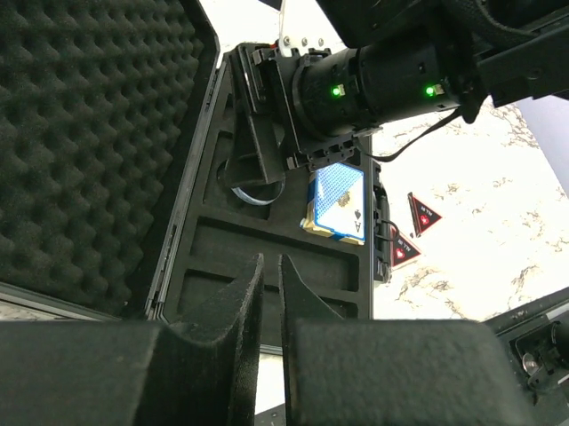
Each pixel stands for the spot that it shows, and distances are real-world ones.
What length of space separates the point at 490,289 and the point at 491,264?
43 millimetres

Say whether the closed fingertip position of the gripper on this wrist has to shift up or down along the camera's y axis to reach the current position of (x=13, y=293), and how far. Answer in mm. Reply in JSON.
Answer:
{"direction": "down", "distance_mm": 22}

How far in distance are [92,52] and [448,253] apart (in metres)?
0.488

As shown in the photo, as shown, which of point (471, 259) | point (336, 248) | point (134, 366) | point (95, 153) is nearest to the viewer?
point (134, 366)

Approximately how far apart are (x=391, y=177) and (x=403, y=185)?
2.2 cm

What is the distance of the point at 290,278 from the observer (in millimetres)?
115

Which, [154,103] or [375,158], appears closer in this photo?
[154,103]

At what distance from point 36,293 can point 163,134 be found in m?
0.184

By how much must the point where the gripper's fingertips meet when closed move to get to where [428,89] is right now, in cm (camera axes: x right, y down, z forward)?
(8.5, -9.0, 4.1)

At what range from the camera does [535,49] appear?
0.484ft

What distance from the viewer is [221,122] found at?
1.228ft

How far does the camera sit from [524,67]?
156 millimetres

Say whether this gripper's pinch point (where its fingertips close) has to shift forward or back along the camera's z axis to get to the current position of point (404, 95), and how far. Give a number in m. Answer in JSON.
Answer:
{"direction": "forward", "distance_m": 0.052}

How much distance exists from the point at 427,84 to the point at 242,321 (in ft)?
0.545

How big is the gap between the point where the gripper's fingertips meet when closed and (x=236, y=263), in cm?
19.6

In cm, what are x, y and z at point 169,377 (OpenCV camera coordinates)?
(-1.5, 2.0, 4.4)

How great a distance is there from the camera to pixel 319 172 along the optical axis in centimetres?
37.8

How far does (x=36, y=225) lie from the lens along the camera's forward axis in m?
0.215

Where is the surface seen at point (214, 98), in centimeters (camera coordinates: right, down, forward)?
(-8.0, -13.2, 38.3)

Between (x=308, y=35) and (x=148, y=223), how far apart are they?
203mm

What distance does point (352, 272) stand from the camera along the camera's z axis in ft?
1.229

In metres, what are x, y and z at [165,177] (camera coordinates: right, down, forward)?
(-0.114, -0.038, 0.327)

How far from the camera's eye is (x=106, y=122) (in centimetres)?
27.1

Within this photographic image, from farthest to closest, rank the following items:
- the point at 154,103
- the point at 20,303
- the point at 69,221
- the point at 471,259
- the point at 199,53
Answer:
1. the point at 471,259
2. the point at 199,53
3. the point at 154,103
4. the point at 69,221
5. the point at 20,303

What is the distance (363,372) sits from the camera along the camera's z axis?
30 mm

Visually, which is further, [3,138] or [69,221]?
[69,221]

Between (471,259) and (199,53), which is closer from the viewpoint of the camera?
(199,53)
